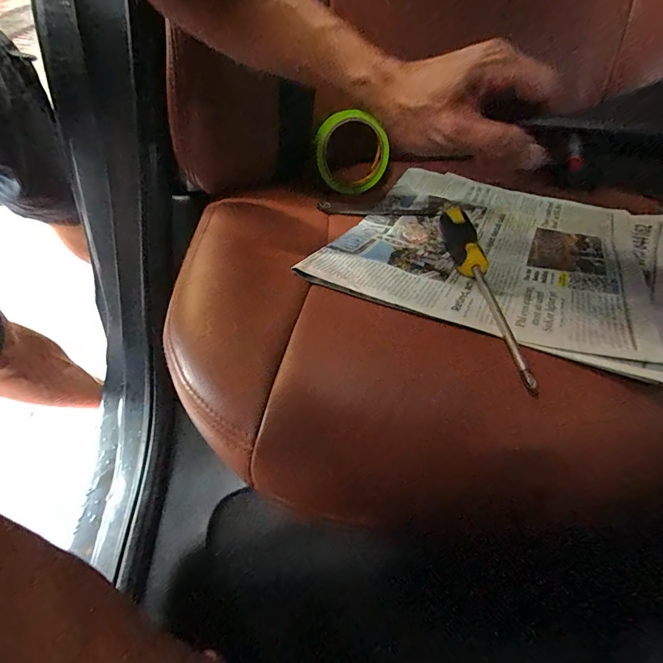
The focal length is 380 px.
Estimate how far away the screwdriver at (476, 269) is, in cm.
33.7
